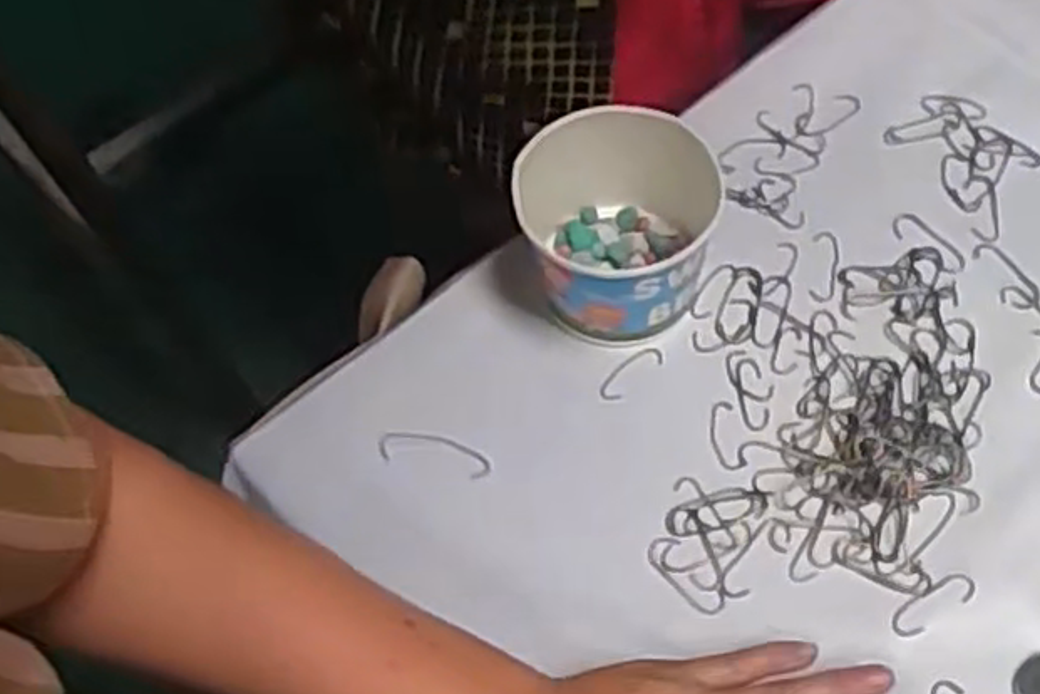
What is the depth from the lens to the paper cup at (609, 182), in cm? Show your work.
Edges: (616, 104), (616, 340)
Physical span parallel to the image plane ≈ 11.4 cm
Span in pixels = 340 − 104 = 236 px
Focal length ≈ 1090 px
Depth = focal length × physical span / span in pixels = 1090 × 11.4 / 236 = 52.7 cm
